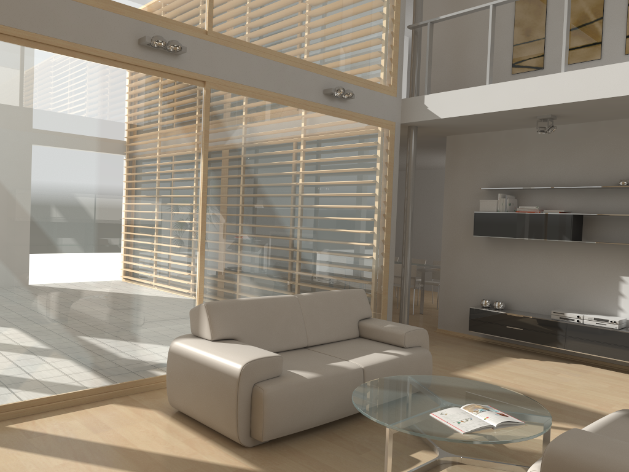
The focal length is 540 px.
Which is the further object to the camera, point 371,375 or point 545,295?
point 545,295

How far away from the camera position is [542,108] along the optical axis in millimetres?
5539

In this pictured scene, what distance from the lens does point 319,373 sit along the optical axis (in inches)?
148

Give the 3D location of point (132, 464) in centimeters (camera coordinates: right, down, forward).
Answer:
(-106, 134, 319)

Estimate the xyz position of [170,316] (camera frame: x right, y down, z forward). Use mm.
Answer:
(-1234, 687, 4666)

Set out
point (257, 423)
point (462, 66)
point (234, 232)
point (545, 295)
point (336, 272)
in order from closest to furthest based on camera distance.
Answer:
point (257, 423)
point (234, 232)
point (336, 272)
point (545, 295)
point (462, 66)

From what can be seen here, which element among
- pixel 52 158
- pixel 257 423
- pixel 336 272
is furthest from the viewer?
pixel 336 272

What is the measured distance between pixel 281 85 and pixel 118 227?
2144 mm

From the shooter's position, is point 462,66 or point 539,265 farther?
point 462,66

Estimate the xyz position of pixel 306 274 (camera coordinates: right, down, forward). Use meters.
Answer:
(-0.09, 0.40, 5.71)

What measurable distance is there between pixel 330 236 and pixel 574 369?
2.95 metres

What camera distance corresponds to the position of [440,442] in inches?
146

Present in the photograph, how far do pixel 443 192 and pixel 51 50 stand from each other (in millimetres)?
9306

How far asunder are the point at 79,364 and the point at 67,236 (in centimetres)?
98

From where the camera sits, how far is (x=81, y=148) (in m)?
4.08

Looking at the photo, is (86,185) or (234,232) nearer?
(86,185)

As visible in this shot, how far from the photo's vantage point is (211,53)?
479cm

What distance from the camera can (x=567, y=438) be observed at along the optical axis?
7.73 feet

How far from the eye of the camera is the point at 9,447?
11.0 ft

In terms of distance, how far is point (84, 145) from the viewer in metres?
4.10

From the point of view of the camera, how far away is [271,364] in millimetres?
3570

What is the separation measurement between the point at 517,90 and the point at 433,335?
3330mm

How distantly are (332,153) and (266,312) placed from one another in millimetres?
2278
